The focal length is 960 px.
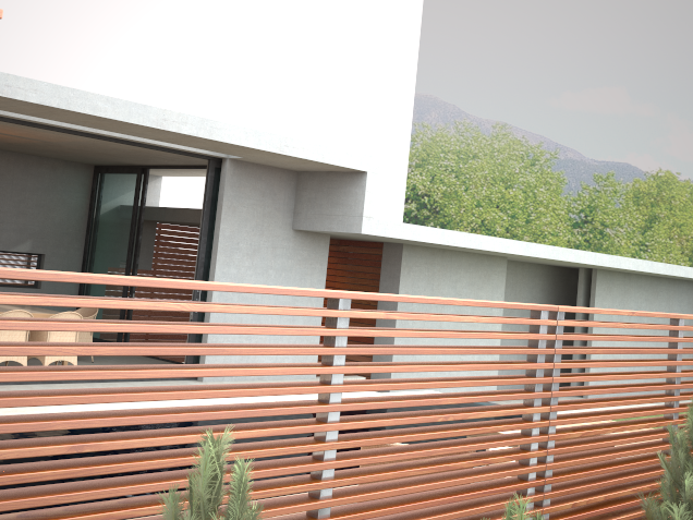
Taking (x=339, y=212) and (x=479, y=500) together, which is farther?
(x=339, y=212)

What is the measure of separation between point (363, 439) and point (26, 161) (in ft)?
45.8

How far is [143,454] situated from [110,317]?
13.9 metres

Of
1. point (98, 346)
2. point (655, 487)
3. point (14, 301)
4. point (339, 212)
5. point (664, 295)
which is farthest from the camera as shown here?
point (664, 295)

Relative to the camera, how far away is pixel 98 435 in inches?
147

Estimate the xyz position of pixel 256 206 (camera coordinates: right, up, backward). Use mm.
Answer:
(-1363, 817, -14680)

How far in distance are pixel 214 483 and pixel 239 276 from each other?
1158 cm

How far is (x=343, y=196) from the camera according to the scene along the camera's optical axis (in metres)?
14.5

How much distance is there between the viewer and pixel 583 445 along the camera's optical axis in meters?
6.15

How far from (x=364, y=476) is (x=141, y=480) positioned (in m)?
1.22

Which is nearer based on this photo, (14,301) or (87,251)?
(14,301)

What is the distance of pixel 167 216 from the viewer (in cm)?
1751

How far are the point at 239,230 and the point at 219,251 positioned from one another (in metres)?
0.47

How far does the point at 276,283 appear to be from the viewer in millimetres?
15090

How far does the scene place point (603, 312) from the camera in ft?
20.5

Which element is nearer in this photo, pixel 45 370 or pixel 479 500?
pixel 45 370

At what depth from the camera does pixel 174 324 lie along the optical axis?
12.6ft

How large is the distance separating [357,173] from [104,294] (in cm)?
583

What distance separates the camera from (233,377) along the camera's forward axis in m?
14.6

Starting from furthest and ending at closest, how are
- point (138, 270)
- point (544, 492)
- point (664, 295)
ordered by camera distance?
point (664, 295), point (138, 270), point (544, 492)

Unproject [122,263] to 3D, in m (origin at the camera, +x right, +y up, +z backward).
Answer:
(-3.95, -0.04, -17.23)

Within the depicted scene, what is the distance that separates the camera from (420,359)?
58.3ft

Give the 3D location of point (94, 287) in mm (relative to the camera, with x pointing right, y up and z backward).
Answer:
(-4572, -477, -17774)
